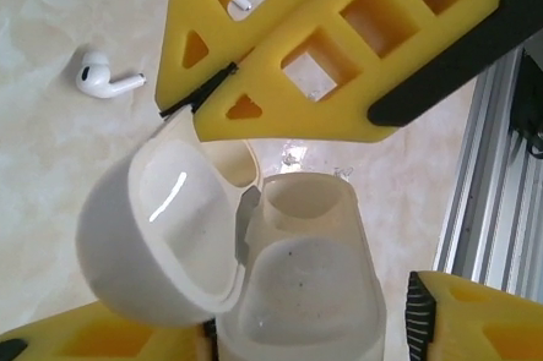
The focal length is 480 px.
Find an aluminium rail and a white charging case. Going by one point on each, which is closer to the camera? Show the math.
Aluminium rail: pixel (509, 174), depth: about 42.6 cm
White charging case: pixel (300, 310), depth: about 6.6 cm
Comparison: 6.6 < 42.6
Closer to the camera: white charging case
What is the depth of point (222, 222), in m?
0.072
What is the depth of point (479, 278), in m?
0.381
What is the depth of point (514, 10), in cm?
6.9
